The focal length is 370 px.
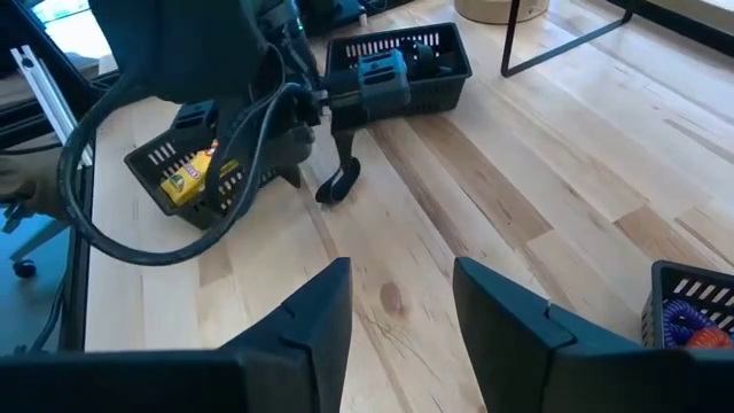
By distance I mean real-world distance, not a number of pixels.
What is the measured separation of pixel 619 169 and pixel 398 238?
21.9 cm

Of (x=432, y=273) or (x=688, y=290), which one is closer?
(x=688, y=290)

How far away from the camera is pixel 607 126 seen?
0.382 meters

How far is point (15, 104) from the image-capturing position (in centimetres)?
51.2

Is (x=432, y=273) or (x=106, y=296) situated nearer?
(x=432, y=273)

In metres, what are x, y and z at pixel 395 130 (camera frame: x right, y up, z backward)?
(0.022, 0.086, -0.423)

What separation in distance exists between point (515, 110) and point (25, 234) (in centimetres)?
187.0

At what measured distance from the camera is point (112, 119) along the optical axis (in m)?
0.511

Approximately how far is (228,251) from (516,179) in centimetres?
28.4

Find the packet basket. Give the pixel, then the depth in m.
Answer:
[196,172], 0.358 m

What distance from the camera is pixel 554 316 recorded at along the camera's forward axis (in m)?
0.069

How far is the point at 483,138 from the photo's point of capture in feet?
1.301

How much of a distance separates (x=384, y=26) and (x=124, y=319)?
1.646ft

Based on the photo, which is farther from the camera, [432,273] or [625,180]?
[625,180]

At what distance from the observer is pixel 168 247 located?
36.4 cm

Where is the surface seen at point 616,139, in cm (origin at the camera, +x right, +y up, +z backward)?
(24.2, 6.7, -37.0)

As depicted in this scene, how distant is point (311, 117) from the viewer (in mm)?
221

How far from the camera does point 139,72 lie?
15.9 cm
